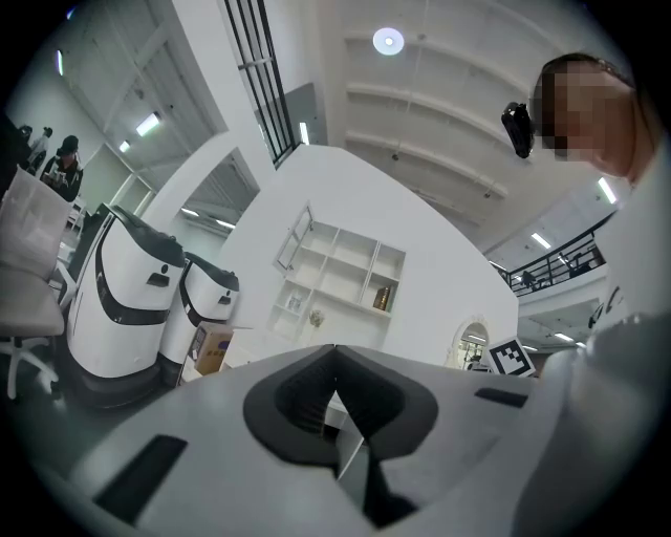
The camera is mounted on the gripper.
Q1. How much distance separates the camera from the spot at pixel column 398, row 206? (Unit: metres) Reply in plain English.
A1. The spot at pixel column 398, row 206 is at a depth of 1.95 metres.

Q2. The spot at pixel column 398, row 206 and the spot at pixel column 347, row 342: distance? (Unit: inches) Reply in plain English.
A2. In the real scene, the spot at pixel column 398, row 206 and the spot at pixel column 347, row 342 are separated by 70 inches, point to point.

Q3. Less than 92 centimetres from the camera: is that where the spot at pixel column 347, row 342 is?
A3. No

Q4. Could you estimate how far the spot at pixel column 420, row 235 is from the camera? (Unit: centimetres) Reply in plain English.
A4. Relative to the camera, the spot at pixel column 420, row 235 sits at a depth of 178 centimetres.

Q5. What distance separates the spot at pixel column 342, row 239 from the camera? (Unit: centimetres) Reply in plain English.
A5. The spot at pixel column 342, row 239 lies at roughly 172 centimetres from the camera.

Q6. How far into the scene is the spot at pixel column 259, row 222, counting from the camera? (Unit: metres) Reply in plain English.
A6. Measured from the camera, the spot at pixel column 259, row 222 is 1.95 metres away.

